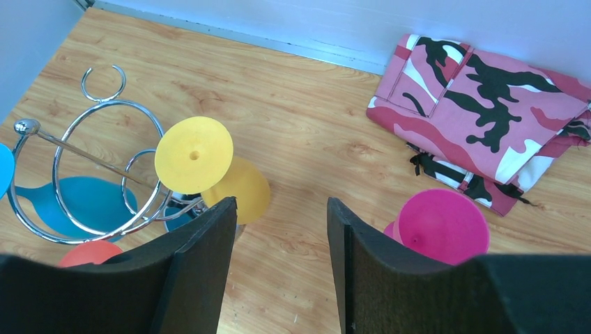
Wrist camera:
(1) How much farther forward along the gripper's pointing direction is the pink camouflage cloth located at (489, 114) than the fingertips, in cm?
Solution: 23.7 cm
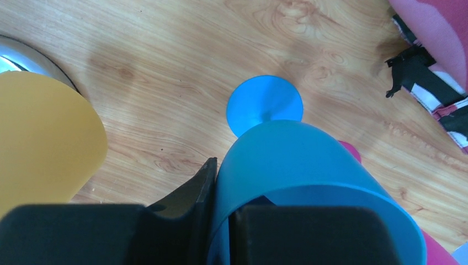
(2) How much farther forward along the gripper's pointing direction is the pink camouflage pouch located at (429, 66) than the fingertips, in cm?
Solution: 8.0 cm
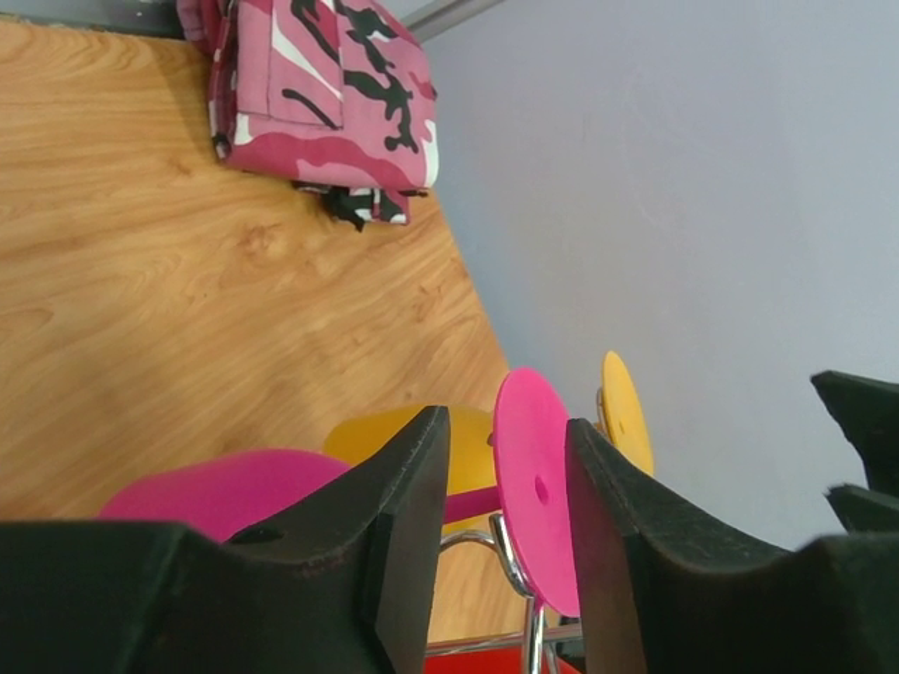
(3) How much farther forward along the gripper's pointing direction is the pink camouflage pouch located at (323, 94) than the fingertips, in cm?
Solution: 36.7 cm
